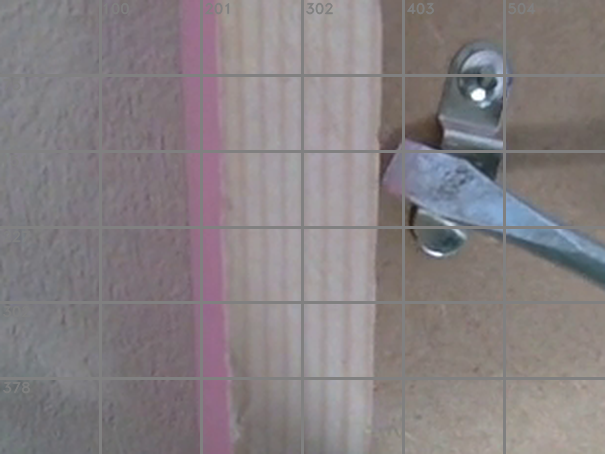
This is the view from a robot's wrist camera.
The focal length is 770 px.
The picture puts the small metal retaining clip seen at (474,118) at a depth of 9 cm.
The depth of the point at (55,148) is 8 cm.
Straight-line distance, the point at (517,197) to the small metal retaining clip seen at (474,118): 1 cm.
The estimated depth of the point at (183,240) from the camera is 9 cm.
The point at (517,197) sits 9 cm from the camera.
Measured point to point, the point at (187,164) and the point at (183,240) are 1 cm apart.
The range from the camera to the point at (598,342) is 10 cm.
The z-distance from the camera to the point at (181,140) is 9 cm.
